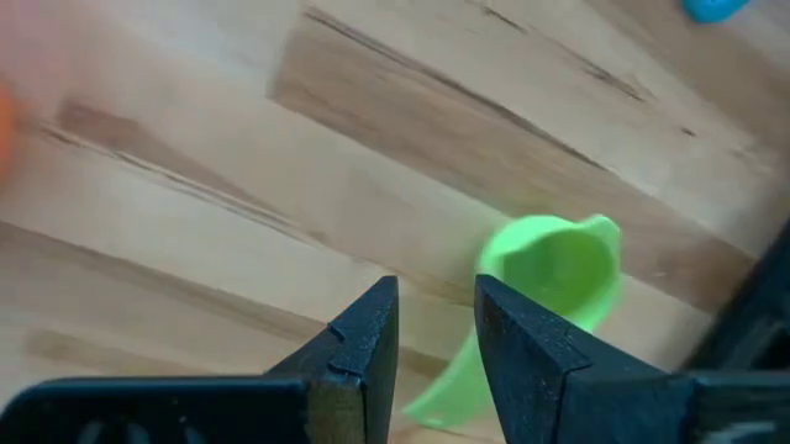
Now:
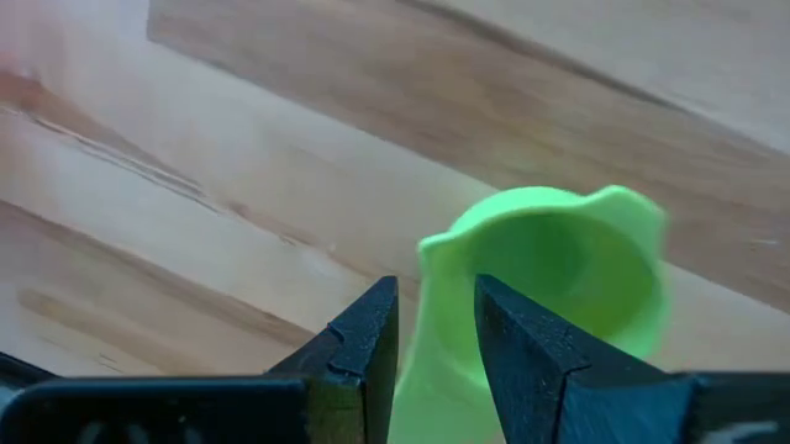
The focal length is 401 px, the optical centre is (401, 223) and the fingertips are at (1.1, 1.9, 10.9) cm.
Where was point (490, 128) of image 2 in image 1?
[504, 174]
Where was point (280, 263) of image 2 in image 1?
[346, 281]
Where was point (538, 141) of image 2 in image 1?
[535, 186]
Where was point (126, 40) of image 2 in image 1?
[245, 95]
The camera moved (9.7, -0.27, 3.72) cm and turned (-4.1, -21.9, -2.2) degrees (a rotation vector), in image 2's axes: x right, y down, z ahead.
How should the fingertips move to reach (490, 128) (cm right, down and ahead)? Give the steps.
In image 1: (504, 174)
Lens distortion: small
Without the rotation = (504, 174) rotated by (4.1, 21.9, 2.2) degrees = (702, 139)
Parallax in x = 702 - 490 = 212 px
Pixels from centre = 702 - 401 = 301 px
Depth = (focal length * move right - pixels from centre * move ahead) / parallax = (401 * 9.7 - 301 * 3.72) / 212 = (3889.7 - 1119.72) / 212 = 2769.98 / 212 = 13.1 cm
Right of the camera = (x - centre x) * depth / focal length = (490 - 401) * 13.1 / 401 = 2.9 cm
Down from the camera = (y - centre y) * depth / focal length = (128 - 223) * 13.1 / 401 = -3.1 cm
Offset = (right, down, depth) - fingertips = (2.9, -3.1, 13.1) - (1.1, 1.9, 10.9) = (1.8, -5.0, 2.2) cm
Between the fingers? no
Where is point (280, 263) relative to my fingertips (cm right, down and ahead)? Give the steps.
In image 1: (346, 281)
Lens distortion: small
Without the rotation = (346, 281) rotated by (4.1, 21.9, 2.2) degrees = (500, 253)
Parallax in x = 500 - 280 = 220 px
Pixels from centre = 500 - 401 = 99 px
Depth = (focal length * move right - pixels from centre * move ahead) / parallax = (401 * 9.7 - 99 * 3.72) / 220 = (3889.7 - 368.28) / 220 = 3521.42 / 220 = 16.0 cm
Right of the camera = (x - centre x) * depth / focal length = (280 - 401) * 16.0 / 401 = -4.8 cm
Down from the camera = (y - centre y) * depth / focal length = (263 - 223) * 16.0 / 401 = 1.6 cm
Offset = (right, down, depth) - fingertips = (-4.8, 1.6, 16.0) - (1.1, 1.9, 10.9) = (-5.9, -0.3, 5.1) cm
Between the fingers? no
